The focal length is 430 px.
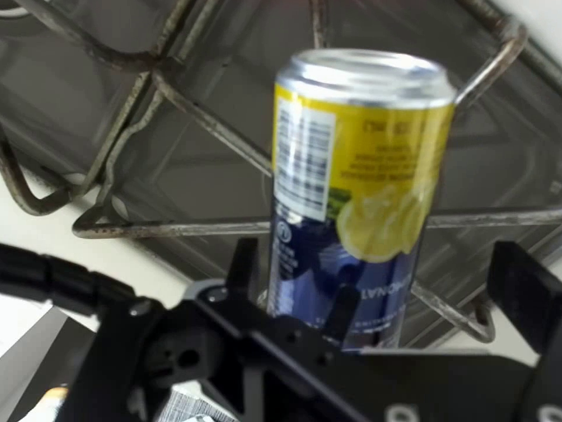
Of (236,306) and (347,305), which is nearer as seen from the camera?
(236,306)

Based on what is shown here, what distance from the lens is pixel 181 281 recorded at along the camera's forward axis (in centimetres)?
27.2

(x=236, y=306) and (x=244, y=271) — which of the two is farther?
(x=244, y=271)

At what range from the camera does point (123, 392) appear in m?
0.079

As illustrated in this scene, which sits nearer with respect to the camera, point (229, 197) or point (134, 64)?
point (134, 64)

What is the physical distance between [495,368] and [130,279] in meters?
0.235

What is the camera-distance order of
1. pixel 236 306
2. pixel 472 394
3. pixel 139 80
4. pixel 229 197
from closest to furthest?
pixel 472 394
pixel 236 306
pixel 139 80
pixel 229 197

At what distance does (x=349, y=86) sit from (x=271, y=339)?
72mm

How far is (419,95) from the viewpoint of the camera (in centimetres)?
12.0

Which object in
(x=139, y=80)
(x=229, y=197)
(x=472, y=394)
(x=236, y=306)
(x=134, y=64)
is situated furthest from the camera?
(x=229, y=197)

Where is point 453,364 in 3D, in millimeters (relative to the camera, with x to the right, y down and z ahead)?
(36, 32, 89)

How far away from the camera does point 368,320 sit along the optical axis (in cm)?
15.2

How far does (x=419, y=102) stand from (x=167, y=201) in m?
0.185

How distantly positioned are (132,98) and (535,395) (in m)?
0.211

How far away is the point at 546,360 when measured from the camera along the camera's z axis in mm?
80

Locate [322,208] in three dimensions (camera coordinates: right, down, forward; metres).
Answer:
(0.013, -0.001, 0.134)

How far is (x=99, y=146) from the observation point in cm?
25.5

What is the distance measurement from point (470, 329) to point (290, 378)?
0.528 ft

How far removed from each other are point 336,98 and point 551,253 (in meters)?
0.182

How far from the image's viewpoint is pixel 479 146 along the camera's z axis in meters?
0.224

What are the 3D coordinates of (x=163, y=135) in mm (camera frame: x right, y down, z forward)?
(-67, -43, 246)

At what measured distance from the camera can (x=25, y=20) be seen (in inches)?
8.93

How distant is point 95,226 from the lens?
228 millimetres
